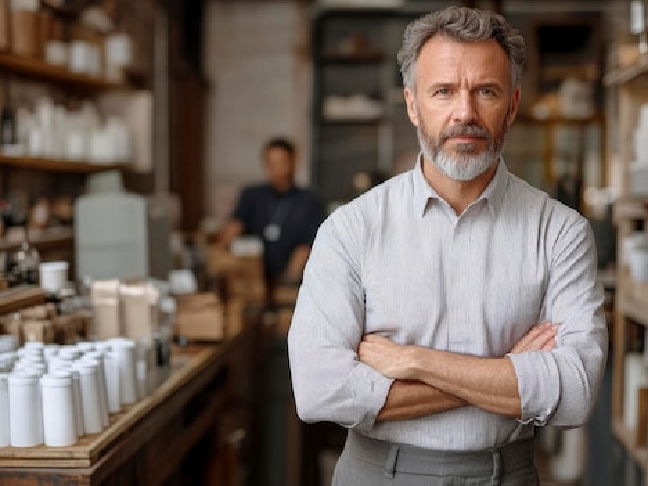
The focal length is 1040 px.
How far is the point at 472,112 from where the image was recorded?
212 centimetres

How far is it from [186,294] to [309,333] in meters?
2.75

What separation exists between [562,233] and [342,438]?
12.6ft

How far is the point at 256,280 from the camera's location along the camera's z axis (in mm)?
6390

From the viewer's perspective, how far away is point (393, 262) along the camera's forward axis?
2229 mm

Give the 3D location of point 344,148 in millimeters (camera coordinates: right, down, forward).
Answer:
(168, -788, 8704)

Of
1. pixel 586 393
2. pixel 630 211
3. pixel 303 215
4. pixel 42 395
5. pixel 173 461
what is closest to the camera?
pixel 586 393

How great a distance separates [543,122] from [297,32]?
216 cm

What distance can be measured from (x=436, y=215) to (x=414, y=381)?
0.37 metres

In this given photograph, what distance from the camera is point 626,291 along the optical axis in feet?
14.4

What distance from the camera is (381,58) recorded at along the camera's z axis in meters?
8.64

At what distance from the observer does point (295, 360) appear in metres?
2.19

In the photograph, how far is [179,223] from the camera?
768 centimetres

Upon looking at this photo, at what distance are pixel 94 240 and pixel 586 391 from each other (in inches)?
114

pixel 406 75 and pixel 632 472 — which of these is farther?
pixel 632 472

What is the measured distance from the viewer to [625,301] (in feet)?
14.3

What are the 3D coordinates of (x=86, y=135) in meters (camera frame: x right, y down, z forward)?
(-1.32, -0.60, 5.76)

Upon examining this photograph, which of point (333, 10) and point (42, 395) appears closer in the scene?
point (42, 395)

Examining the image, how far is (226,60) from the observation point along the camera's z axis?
8.76 metres

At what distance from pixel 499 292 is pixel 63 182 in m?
4.33

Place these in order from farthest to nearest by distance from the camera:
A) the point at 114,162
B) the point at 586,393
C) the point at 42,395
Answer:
1. the point at 114,162
2. the point at 42,395
3. the point at 586,393

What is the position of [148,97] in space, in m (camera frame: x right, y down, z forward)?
(-1.07, -0.89, 6.37)
